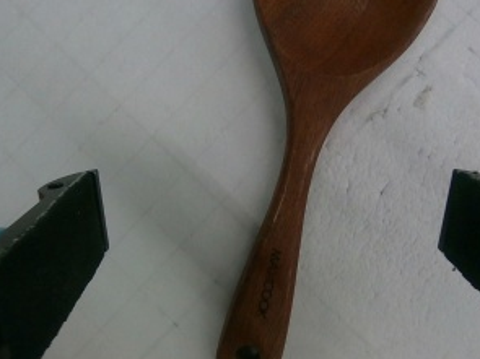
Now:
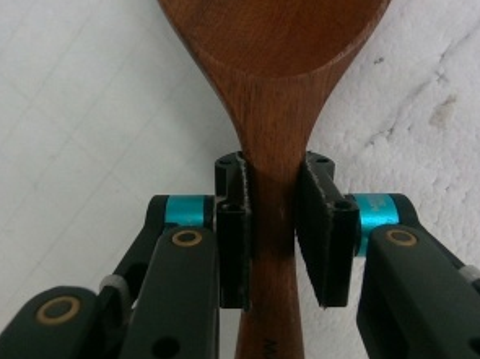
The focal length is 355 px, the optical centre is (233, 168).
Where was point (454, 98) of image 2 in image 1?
[430, 87]
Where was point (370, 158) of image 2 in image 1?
[370, 130]
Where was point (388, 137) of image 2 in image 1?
[383, 115]
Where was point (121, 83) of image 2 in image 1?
[170, 64]
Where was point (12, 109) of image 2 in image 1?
[69, 81]
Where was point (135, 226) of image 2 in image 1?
[174, 184]
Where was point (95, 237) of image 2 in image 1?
[131, 195]
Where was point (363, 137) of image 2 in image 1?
[364, 114]
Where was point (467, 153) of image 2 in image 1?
[442, 129]
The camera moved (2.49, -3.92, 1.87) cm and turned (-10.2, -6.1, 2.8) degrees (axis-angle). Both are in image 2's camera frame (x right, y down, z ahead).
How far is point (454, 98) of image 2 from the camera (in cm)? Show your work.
Same point in image 1: (430, 87)
Lens distortion: small
Without the rotation = (430, 87) rotated by (10.2, 6.1, -2.8) degrees = (492, -4)
Disparity in y = -4 - 98 = -102 px
Pixels from centre = -4 - 168 = -172 px
Depth = (focal length * move down - pixels from centre * move ahead) / disparity = (355 * (-3.92) - (-172) * 1.87) / (-102) = (-1391.6 - (-321.64)) / (-102) = -1069.96 / (-102) = 10.5 cm
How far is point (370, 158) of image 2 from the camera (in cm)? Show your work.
Same point in image 1: (370, 130)
Lens distortion: small
Without the rotation = (370, 130) rotated by (10.2, 6.1, -2.8) degrees = (418, 52)
Disparity in y = 52 - 158 = -106 px
Pixels from centre = 52 - 168 = -116 px
Depth = (focal length * move down - pixels from centre * move ahead) / disparity = (355 * (-3.92) - (-116) * 1.87) / (-106) = (-1391.6 - (-216.92)) / (-106) = -1174.68 / (-106) = 11.1 cm
